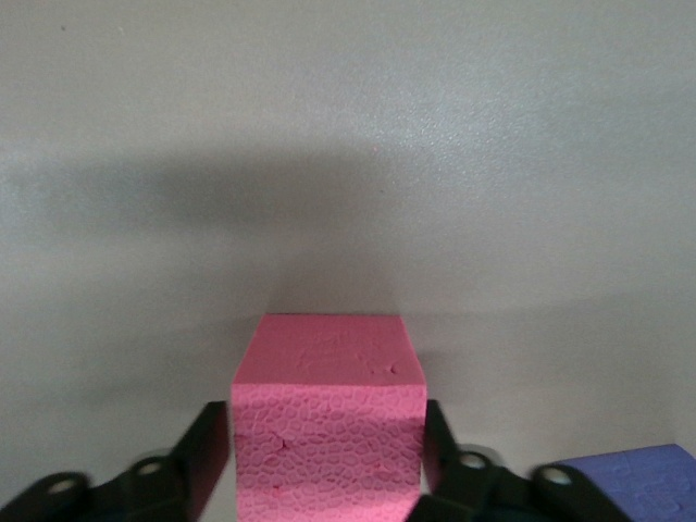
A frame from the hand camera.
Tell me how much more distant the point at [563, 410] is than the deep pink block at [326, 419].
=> About 66 mm
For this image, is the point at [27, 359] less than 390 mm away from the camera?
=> Yes
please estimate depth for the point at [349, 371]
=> About 135 mm
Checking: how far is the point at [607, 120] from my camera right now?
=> About 166 mm
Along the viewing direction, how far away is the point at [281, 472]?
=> About 131 mm
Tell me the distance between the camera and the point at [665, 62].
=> About 162 mm
